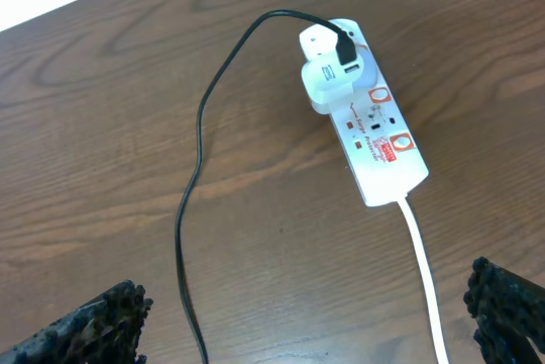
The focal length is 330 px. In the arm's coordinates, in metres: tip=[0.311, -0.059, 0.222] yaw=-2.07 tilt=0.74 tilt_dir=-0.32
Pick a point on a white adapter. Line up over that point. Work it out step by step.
White adapter: at (348, 90)
Spot straight below the gripper: (330, 286)
Error right in the picture ≈ 0.023 m
Error up in the picture ≈ 0.174 m
Picture right, in the arm's axes = (cos(yaw), sin(yaw)) = (cos(-2.07), sin(-2.07)) = (-0.479, -0.878)
Picture up, in the arm's axes = (-sin(yaw), cos(yaw)) = (0.878, -0.479)
Move = error right × picture right + error up × picture up = 0.023 × (-0.479, -0.878) + 0.174 × (0.878, -0.479) = (0.142, -0.104) m
Goal = tip + move = (0.311, -0.059) + (0.142, -0.104) = (0.453, -0.163) m
Length of the move = √(0.142² + (-0.104)²) = 0.176 m
Lined up before moving (within 0.02 m)? 0.176 ≥ 0.02, so no
